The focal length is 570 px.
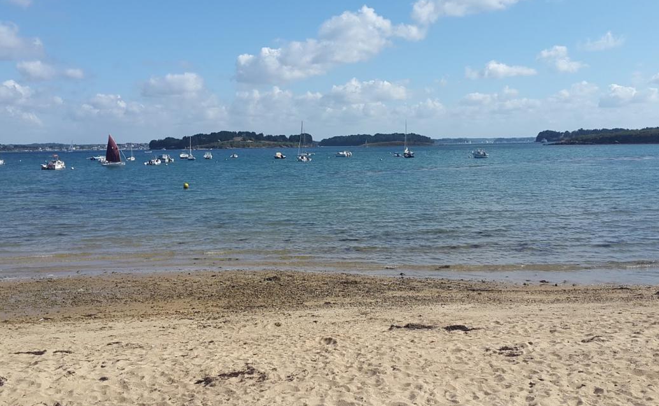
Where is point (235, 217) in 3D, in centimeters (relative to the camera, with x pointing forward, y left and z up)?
(3344, 550, -82)

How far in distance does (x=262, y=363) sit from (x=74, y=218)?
92.1 ft

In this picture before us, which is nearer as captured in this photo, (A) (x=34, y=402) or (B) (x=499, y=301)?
(A) (x=34, y=402)

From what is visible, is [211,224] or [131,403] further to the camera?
[211,224]

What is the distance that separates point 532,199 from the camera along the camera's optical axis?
4028 cm

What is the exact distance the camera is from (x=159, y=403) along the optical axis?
8255 mm

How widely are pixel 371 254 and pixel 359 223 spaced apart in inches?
313

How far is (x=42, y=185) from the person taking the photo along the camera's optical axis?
65.0 meters

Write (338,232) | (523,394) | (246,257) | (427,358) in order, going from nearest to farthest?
1. (523,394)
2. (427,358)
3. (246,257)
4. (338,232)

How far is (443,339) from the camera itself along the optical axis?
1064 centimetres

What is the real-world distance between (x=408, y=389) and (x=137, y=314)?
810 centimetres

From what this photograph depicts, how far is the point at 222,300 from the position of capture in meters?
15.3

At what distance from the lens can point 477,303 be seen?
1412 cm

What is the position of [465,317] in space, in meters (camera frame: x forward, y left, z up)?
(12.38, -2.97, -2.50)

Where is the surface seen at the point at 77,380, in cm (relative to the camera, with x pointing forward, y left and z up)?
(890, 388, -274)

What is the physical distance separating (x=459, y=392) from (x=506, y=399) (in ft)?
2.16

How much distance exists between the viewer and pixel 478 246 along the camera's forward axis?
22.9 metres

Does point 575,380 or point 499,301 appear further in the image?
point 499,301

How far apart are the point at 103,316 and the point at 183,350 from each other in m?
4.50

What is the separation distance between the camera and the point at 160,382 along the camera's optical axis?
29.3ft

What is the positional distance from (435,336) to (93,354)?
6.19 m

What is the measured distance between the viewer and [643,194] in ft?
141

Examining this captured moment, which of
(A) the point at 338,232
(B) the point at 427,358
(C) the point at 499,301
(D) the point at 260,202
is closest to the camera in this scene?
(B) the point at 427,358
